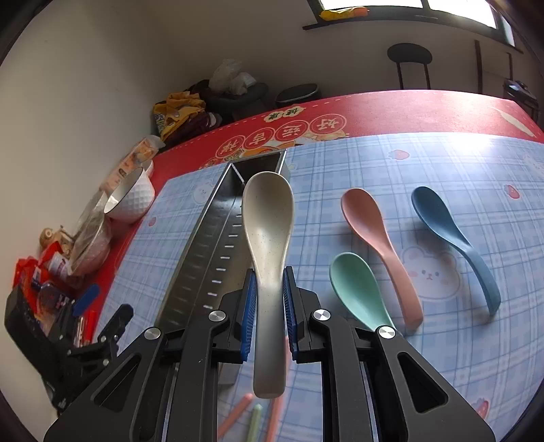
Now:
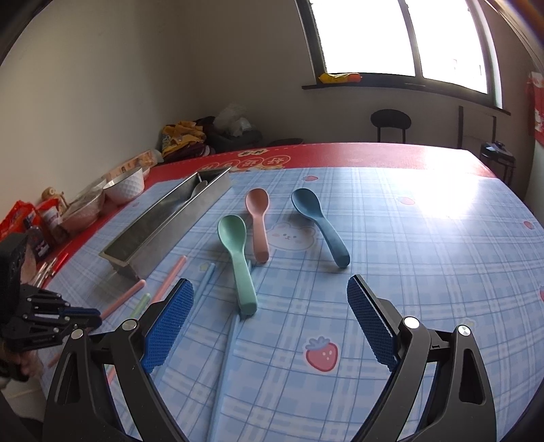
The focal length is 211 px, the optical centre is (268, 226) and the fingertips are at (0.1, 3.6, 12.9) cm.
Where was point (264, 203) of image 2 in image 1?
[376, 217]
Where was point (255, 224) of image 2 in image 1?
[392, 269]
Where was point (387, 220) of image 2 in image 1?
[509, 228]
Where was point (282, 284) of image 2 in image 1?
[444, 353]
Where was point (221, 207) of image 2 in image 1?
[298, 221]
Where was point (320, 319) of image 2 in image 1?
[479, 383]
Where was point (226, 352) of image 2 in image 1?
out of view
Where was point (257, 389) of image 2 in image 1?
out of view
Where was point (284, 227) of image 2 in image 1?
[418, 257]
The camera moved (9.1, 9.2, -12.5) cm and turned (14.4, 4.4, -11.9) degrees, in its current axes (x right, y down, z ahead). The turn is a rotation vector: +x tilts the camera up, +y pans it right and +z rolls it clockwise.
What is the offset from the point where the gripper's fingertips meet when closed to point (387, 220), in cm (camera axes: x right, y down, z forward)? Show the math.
Same point in image 1: (509, 228)
Lens distortion: too large to triangulate
Depth by eye ~ 24.1 cm
Right of the camera ~ 15.5 cm
Down from the camera ~ -0.8 cm
Offset = (right, down, depth) - fingertips = (15.5, -0.8, 24.1) - (0.1, 3.6, 12.9) = (15.4, -4.4, 11.2) cm
Between the fingers? no
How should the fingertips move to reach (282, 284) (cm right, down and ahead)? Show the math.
Same point in image 1: (444, 353)
Lens distortion: too large to triangulate
Depth by eye ~ 19.8 cm
Right of the camera ~ 1.4 cm
Down from the camera ~ 5.6 cm
Offset = (right, down, depth) - fingertips = (1.4, 5.6, 19.8) - (0.1, 3.6, 12.9) = (1.3, 2.0, 6.9) cm
Between the fingers? no
